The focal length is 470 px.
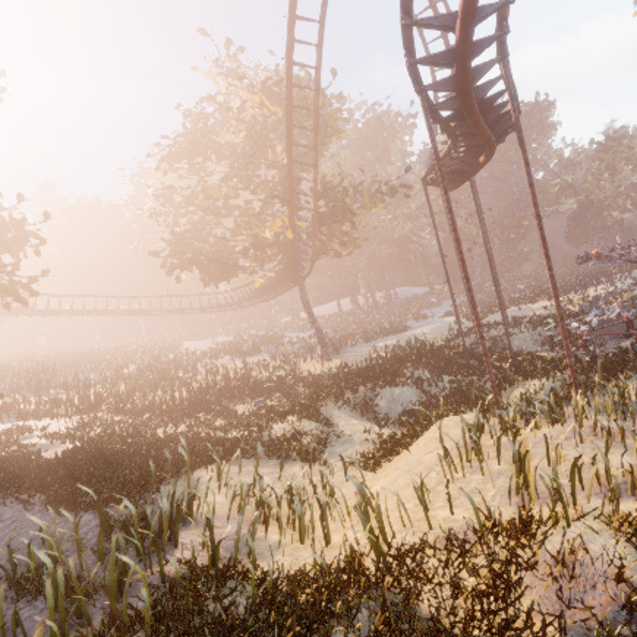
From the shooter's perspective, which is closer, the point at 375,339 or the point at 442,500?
the point at 442,500

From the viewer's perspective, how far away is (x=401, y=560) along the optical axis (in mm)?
6893

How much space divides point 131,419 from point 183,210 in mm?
16782

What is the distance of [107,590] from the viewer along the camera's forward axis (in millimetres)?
6315

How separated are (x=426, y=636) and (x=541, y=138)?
80.4 metres

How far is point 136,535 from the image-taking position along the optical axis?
9.23 m

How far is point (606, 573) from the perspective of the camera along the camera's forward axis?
536 centimetres

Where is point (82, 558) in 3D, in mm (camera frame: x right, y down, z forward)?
(-4426, 4606, 9165)

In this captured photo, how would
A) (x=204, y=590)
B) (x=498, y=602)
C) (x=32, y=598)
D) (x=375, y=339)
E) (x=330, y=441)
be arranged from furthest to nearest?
(x=375, y=339) → (x=330, y=441) → (x=32, y=598) → (x=204, y=590) → (x=498, y=602)

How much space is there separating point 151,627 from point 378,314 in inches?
2379

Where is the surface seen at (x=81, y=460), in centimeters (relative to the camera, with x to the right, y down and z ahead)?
(-787, 486, 1652)

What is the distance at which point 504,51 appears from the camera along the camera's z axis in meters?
11.0

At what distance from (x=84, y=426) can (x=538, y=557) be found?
19363 mm

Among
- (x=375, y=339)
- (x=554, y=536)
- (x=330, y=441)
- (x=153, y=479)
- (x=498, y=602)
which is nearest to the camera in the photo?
(x=498, y=602)

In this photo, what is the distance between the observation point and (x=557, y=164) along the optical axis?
71526 mm

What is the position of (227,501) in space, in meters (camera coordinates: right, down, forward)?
(-2.27, 4.73, 12.03)

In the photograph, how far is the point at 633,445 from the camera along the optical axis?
9308mm

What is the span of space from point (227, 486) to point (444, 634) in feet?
25.4

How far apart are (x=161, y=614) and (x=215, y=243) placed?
1163 inches

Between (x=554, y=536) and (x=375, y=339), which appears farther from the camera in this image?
(x=375, y=339)

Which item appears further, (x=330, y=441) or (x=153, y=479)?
(x=330, y=441)

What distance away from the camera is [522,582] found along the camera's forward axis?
5.56 meters

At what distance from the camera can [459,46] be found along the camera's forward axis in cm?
982
